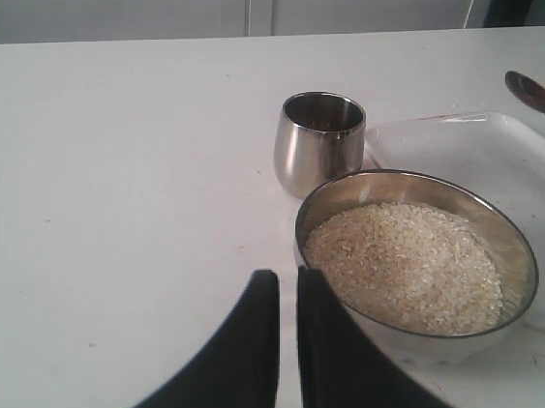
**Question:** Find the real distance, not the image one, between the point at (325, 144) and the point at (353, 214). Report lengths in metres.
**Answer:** 0.064 metres.

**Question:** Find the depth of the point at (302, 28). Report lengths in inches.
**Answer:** 38.4 inches.

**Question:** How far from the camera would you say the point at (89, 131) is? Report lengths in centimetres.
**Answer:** 53.8 centimetres.

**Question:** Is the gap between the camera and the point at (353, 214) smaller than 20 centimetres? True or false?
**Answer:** False.

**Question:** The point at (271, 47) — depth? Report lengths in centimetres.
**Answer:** 74.8 centimetres.

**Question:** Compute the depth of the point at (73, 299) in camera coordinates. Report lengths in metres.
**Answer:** 0.366 metres.

